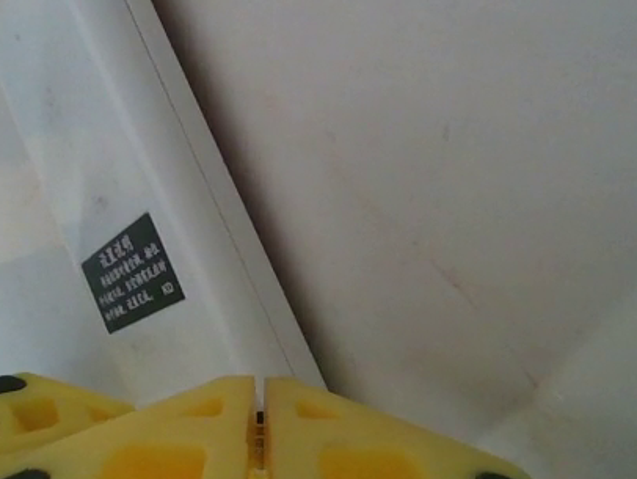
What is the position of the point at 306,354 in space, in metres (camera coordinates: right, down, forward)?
(-0.002, 0.020, 0.113)

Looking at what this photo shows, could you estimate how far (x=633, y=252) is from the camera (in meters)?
0.079

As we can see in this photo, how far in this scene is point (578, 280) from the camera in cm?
8.4

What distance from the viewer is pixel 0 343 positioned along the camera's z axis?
0.780 feet

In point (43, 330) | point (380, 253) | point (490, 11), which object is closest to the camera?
point (490, 11)

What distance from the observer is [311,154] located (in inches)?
4.25

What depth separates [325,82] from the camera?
10.2cm

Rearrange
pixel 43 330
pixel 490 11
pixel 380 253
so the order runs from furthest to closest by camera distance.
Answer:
pixel 43 330 → pixel 380 253 → pixel 490 11

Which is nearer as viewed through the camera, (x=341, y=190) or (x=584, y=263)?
(x=584, y=263)

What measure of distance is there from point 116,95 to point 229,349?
0.050 m

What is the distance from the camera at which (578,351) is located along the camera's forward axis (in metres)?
0.087

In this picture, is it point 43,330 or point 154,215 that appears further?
point 43,330

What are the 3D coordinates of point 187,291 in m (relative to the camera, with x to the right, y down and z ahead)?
(-0.023, 0.009, 0.110)

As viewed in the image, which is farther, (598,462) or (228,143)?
(228,143)

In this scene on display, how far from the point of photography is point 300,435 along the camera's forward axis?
7.3cm

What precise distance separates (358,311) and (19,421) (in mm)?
91

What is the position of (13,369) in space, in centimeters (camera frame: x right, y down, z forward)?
(-12.0, 5.1, 23.5)

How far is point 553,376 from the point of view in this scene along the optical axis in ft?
0.295

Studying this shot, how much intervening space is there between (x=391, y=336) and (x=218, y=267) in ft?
0.103

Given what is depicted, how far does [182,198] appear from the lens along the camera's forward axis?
0.107 meters

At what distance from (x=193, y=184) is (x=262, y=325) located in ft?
0.091

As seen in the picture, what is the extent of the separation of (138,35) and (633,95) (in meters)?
0.082

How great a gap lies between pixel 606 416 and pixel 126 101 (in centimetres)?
9.0
